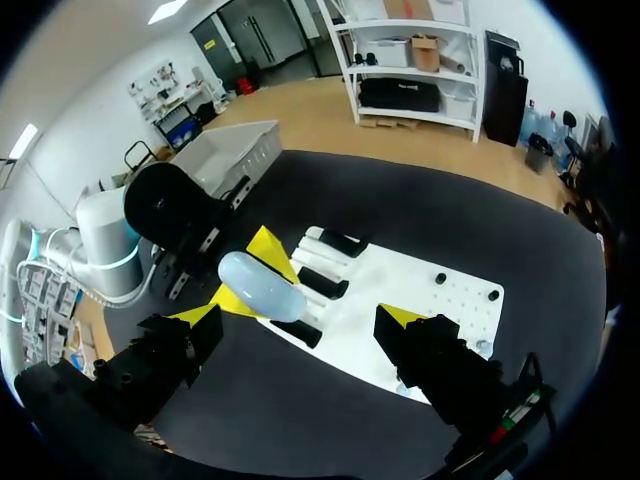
distance from camera to the spot at pixel x=448, y=308: 0.6 feet
the spot at pixel x=310, y=137 camera range: 6.0 feet
which nearer the spot at pixel x=285, y=285 or the spot at pixel x=374, y=91: The spot at pixel x=285, y=285
lens-to-spot at pixel x=221, y=134 distance: 1.8 feet
